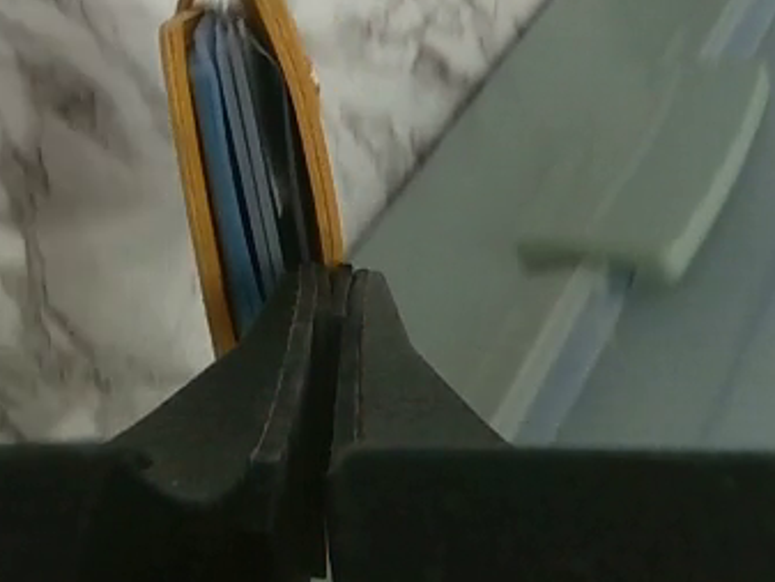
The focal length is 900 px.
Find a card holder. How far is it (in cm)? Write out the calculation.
Location: (235, 63)
Opposite edges: (177, 159), (322, 133)
Span in pixels = sqrt((322 - 177)^2 + (159 - 133)^2) = 147 px
True span: about 2.4 cm
Distance = focal length * true span / span in pixels = 900 * 2.4 / 147 = 14.7 cm
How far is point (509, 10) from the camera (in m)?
0.42
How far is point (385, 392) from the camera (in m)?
0.09
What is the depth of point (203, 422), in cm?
8.3
